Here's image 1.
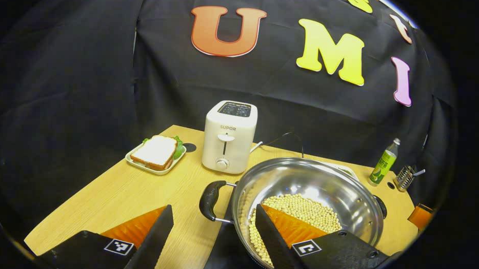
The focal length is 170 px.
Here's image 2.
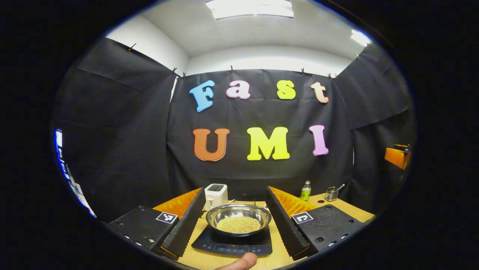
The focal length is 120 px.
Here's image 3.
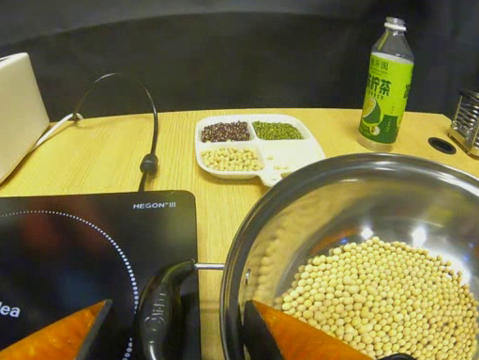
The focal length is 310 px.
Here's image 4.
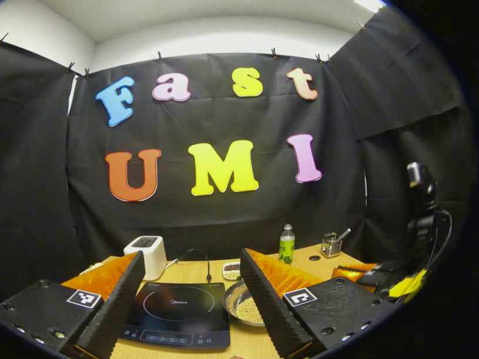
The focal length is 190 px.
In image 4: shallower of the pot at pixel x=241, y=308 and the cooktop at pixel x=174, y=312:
The cooktop
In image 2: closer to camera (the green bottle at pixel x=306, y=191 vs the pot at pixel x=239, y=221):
The pot
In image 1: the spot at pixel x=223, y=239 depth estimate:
8 in
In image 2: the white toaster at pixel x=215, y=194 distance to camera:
23 in
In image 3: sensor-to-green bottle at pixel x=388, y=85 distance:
13 in
